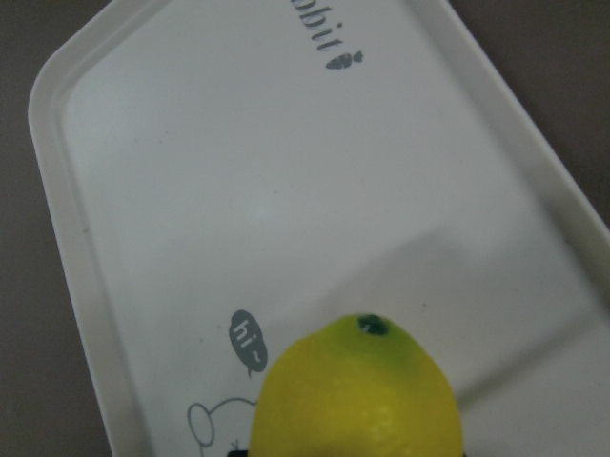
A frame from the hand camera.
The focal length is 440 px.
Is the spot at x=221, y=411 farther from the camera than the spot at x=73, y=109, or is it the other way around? Seen from the camera, of the spot at x=221, y=411 and the spot at x=73, y=109 the further one is the spot at x=73, y=109.
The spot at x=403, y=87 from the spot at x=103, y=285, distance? The actual distance between the spot at x=403, y=87 and the spot at x=103, y=285 is close to 182 millimetres.
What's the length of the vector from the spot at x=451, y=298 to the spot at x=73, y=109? The real-world distance between the spot at x=451, y=298 and the spot at x=73, y=109 is approximately 241 millimetres.
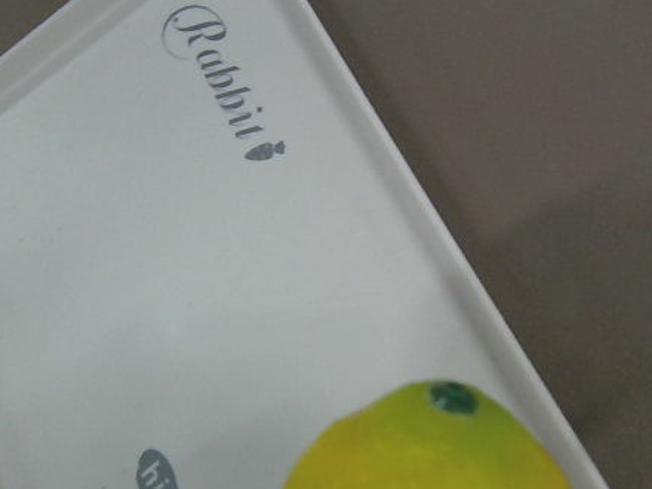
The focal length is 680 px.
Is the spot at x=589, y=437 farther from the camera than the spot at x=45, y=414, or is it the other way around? Seen from the camera, of the spot at x=589, y=437 and the spot at x=45, y=414 the further one is the spot at x=45, y=414.
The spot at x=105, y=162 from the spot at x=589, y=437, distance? The actual distance between the spot at x=105, y=162 and the spot at x=589, y=437 is close to 219 millimetres.
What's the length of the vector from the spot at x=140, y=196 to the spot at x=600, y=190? The real-world distance between the spot at x=140, y=196 and the spot at x=600, y=190 is approximately 180 millimetres.
